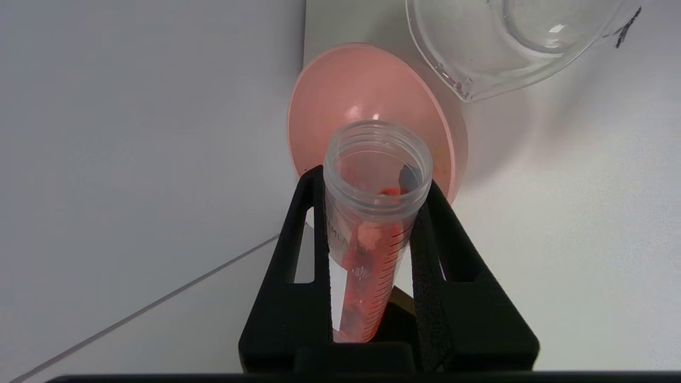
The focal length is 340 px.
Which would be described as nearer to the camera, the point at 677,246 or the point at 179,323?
the point at 677,246

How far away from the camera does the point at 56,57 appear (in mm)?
206

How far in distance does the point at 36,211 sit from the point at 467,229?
12.87 inches

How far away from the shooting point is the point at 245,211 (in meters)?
0.385

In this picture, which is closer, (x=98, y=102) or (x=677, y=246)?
(x=677, y=246)

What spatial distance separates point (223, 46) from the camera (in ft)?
0.921

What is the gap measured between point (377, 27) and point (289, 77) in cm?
10.6

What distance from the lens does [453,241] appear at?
9.3 centimetres

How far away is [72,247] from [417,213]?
0.278 m

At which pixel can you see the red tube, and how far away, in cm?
(373, 234), 10.7 cm

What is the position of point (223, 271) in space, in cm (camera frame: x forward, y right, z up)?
(40.0, -13.2, -9.7)

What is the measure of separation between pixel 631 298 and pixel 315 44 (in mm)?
325

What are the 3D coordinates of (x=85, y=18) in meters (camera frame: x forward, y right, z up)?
(0.207, -0.153, 0.104)

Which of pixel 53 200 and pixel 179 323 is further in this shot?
pixel 179 323

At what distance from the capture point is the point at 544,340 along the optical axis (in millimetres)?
285

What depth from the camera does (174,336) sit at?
0.386m

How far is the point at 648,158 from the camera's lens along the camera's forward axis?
0.198 meters

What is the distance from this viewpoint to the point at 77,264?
0.882ft
